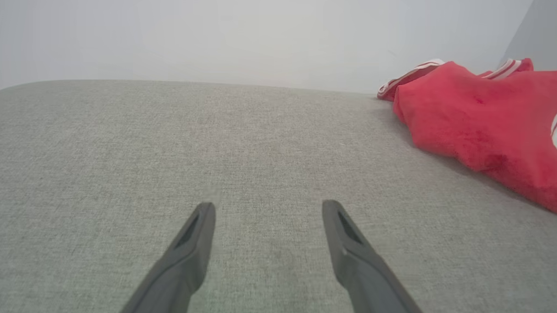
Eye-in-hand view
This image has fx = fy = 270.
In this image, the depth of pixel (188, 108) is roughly 294 mm.
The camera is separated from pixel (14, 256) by 147 mm.
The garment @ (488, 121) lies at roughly 218 mm from the camera.
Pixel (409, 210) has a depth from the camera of 196 mm.
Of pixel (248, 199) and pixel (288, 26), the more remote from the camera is pixel (288, 26).
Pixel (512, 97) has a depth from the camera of 223 mm.
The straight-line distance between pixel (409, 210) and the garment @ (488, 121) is 103 mm.
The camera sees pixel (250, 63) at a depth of 564 mm.
